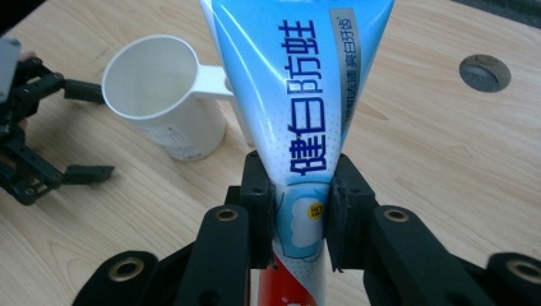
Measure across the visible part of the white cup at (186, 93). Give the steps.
Actual span ≈ 7.2 cm
Edge pixels: (151, 139), (208, 66)
Span in the image = sqrt((208 - 151)^2 + (139 - 66)^2) = 93 px
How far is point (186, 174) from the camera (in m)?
0.28
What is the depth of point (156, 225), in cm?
26.2
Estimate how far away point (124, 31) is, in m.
0.36
